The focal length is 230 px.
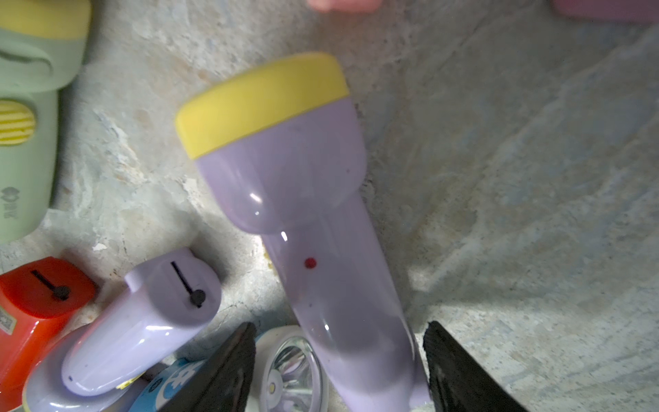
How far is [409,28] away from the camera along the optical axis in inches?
2.98

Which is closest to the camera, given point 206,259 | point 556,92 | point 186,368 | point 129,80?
point 556,92

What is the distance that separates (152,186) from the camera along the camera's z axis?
11.1 centimetres

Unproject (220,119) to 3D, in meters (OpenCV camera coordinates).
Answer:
(-0.027, -0.018, 0.054)

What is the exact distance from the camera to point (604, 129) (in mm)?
76

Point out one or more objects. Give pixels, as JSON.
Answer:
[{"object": "lilac flashlight", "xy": [303, 199]}]

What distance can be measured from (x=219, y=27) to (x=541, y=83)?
0.11 metres

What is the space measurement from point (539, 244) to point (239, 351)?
122 mm

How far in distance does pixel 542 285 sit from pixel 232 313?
0.15 meters

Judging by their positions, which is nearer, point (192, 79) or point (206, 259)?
point (192, 79)

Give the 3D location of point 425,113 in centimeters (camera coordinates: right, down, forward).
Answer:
(3.2, -3.0, 8.3)

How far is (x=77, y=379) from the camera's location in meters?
0.11

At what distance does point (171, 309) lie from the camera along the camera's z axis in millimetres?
100

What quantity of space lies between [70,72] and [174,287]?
0.285ft

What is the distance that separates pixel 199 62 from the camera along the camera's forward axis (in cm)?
8.8

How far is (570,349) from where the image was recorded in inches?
4.14

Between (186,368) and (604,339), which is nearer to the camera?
(604,339)

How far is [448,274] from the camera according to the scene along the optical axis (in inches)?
4.09
